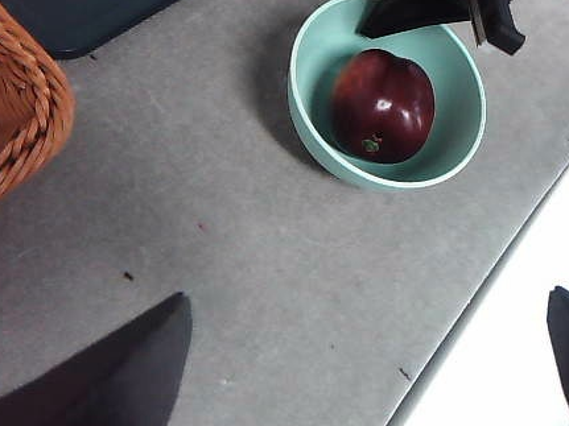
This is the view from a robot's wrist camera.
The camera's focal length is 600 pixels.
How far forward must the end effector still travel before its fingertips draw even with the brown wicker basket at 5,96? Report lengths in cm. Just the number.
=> 15.4
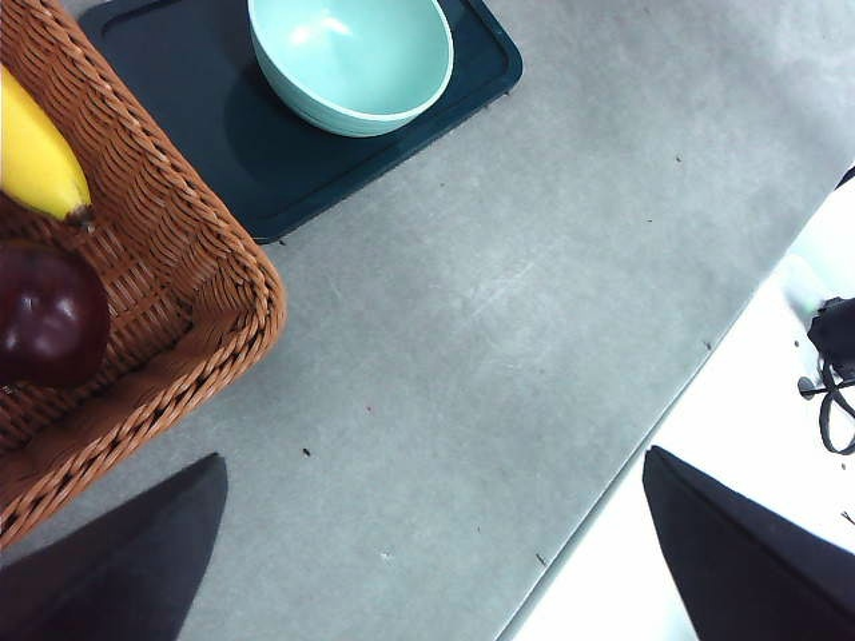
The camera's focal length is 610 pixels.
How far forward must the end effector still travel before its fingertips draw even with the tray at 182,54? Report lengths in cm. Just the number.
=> 29.0
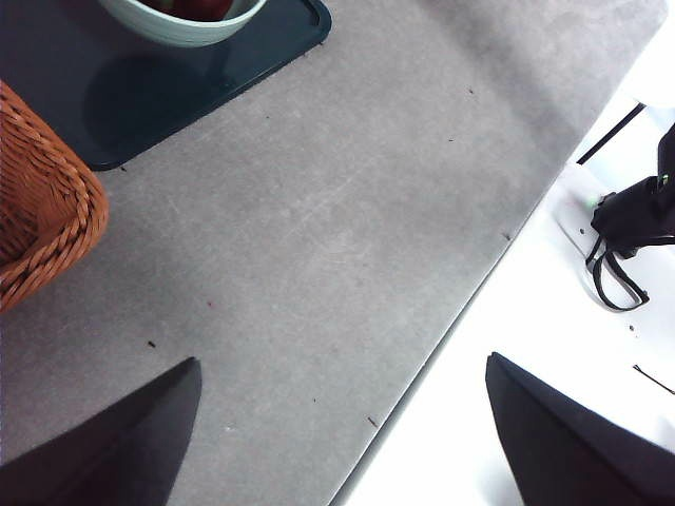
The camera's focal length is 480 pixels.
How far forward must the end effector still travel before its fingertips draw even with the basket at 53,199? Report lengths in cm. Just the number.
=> 15.4
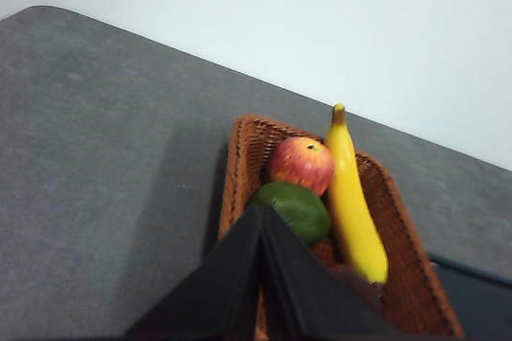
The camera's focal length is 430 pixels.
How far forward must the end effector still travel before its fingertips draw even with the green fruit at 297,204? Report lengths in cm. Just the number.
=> 22.7
